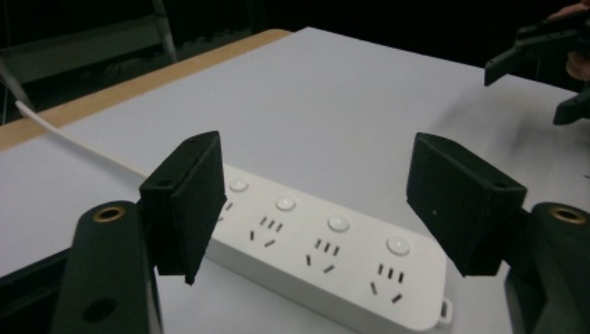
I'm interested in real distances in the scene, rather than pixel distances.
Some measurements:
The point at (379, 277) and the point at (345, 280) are 2 cm apart.
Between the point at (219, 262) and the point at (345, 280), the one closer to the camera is the point at (345, 280).
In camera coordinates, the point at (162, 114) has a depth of 38 cm.
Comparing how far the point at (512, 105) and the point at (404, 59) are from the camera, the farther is the point at (404, 59).
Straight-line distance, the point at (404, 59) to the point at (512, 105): 20 cm.
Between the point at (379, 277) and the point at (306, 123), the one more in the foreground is the point at (379, 277).
